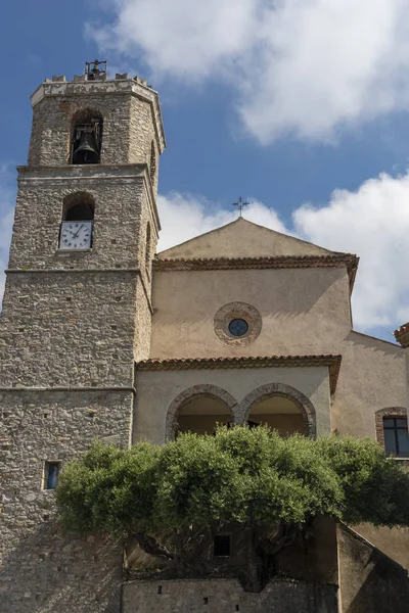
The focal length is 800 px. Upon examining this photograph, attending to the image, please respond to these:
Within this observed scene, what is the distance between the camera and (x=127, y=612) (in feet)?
61.9

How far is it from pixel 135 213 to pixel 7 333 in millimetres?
5231

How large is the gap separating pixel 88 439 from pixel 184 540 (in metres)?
3.90

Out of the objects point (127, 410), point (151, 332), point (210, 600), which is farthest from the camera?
point (151, 332)

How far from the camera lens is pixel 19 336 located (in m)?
22.5

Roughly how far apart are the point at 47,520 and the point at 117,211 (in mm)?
9222

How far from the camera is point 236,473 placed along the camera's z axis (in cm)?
1791

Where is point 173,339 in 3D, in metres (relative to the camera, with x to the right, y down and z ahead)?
(-0.99, 1.06, 25.41)

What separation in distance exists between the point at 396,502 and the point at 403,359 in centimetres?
632

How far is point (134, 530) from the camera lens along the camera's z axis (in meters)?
18.9

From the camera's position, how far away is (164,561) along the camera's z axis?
1914cm

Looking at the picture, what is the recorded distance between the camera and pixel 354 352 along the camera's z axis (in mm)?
24984

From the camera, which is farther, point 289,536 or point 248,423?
point 248,423

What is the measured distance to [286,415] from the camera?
2416 cm

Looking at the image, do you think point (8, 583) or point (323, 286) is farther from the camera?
point (323, 286)

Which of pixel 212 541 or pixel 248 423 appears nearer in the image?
pixel 212 541

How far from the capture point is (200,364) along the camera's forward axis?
72.8ft

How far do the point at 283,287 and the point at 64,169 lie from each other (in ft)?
26.0

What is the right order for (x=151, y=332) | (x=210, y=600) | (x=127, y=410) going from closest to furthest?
(x=210, y=600) < (x=127, y=410) < (x=151, y=332)

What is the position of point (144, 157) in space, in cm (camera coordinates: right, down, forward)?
(-190, -474, 2541)

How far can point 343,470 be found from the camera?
62.4ft

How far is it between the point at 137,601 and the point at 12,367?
723 cm

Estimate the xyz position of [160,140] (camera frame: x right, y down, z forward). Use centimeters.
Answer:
(-157, -585, 2811)
